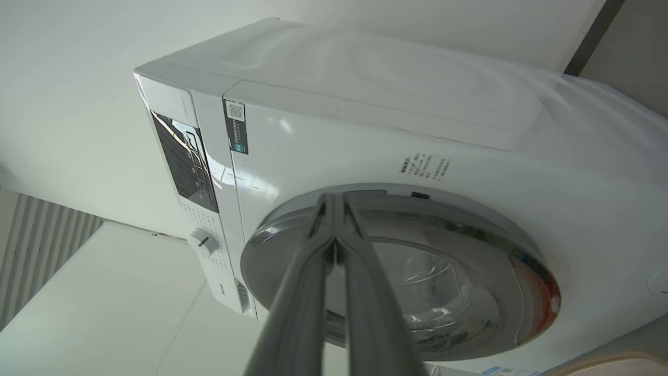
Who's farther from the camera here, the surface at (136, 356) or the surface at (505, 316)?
the surface at (136, 356)
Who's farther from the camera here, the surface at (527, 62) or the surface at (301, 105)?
the surface at (527, 62)
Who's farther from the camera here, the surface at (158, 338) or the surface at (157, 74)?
the surface at (158, 338)
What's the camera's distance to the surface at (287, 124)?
27.6cm
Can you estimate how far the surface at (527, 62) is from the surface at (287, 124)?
77.6cm
